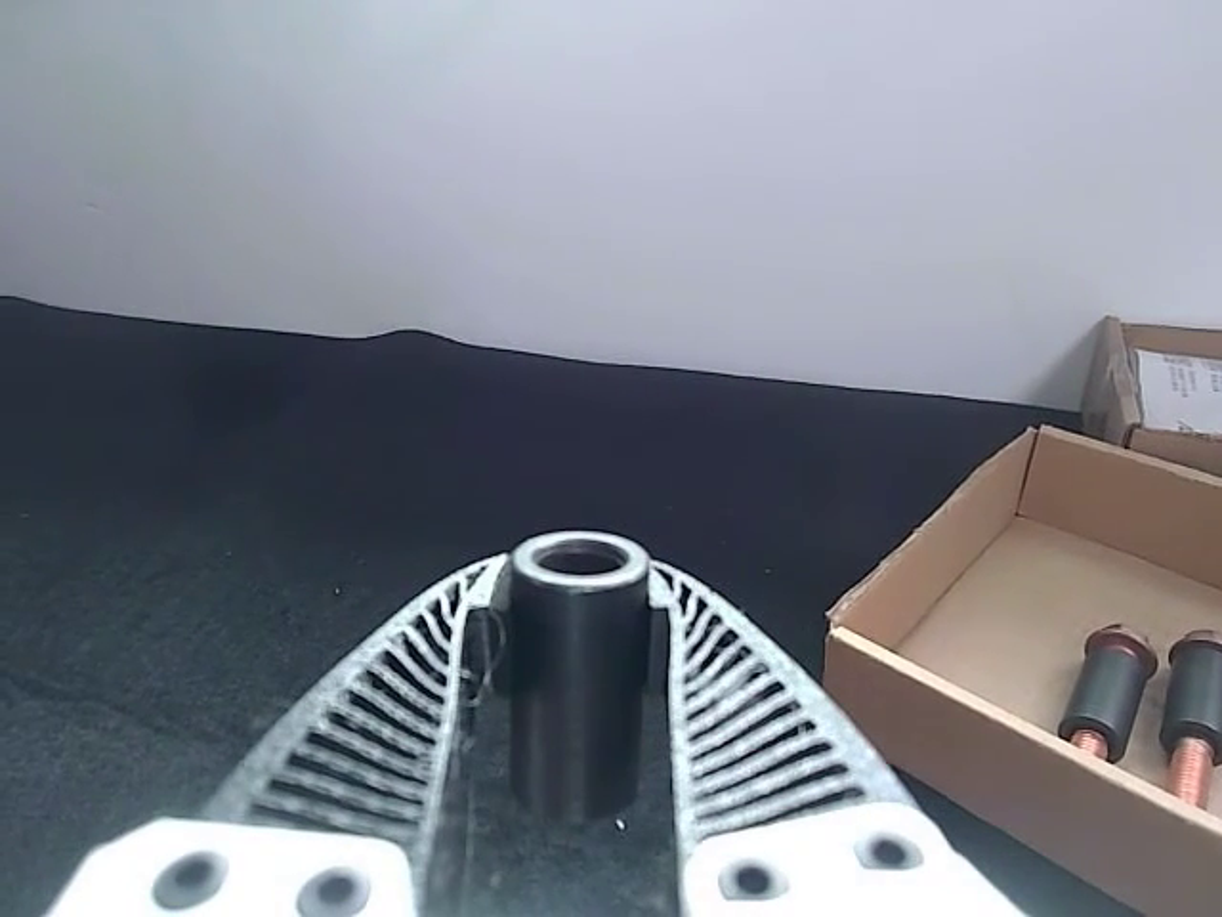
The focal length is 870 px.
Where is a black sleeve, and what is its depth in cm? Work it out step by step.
Location: (579, 671)
Edges: (578, 532), (578, 820)
Size in the image = 820 - 532 = 288 px
Real size ≈ 4.2 cm
Distance from the camera = focal length · real size / size in the image = 870 · 4.2 / 288 = 12.7 cm
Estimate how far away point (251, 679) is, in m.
0.325
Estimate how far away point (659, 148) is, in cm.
42.3
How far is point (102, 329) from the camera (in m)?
0.606
